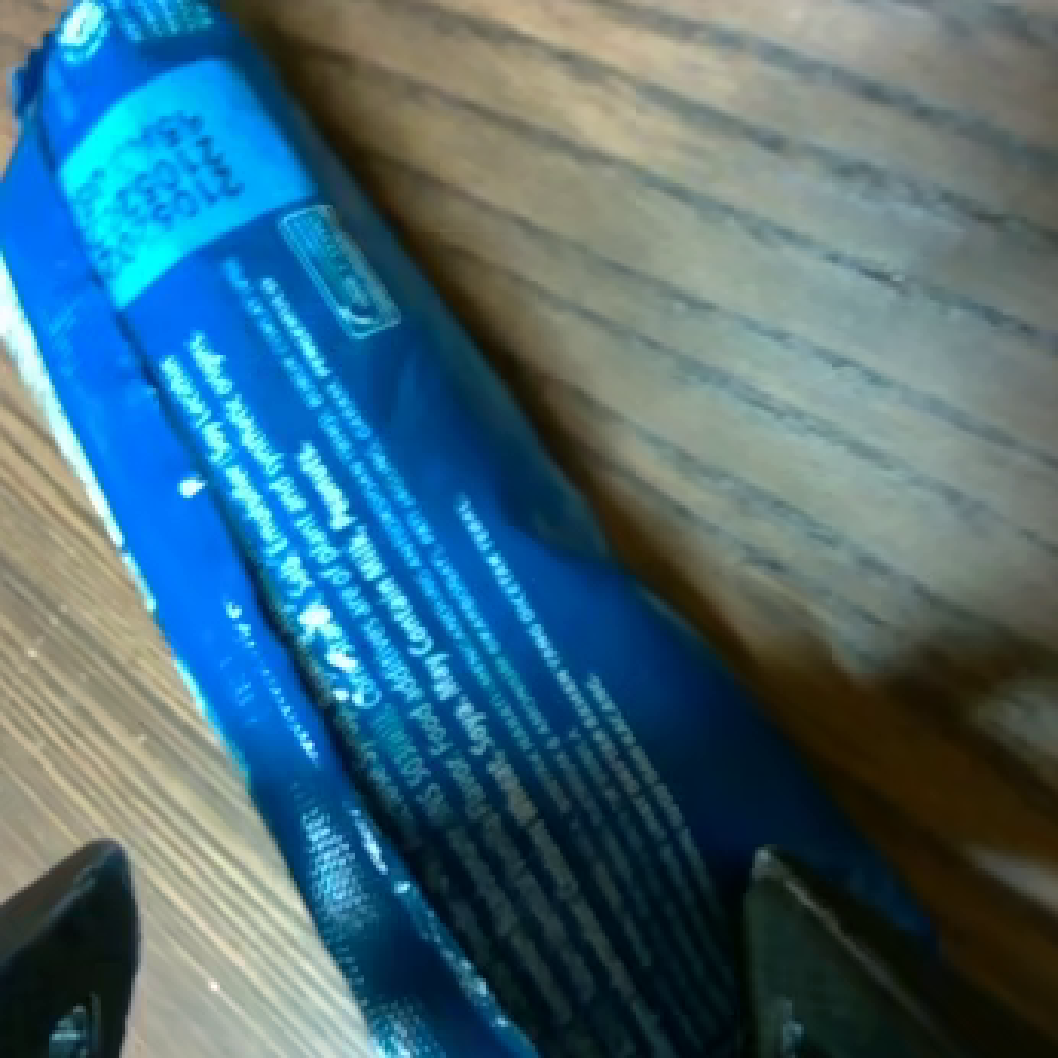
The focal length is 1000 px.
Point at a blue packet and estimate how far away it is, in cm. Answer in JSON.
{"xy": [524, 778], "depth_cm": 8.9}
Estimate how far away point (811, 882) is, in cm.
8.2
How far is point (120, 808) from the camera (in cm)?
17.3
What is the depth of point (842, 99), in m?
0.091
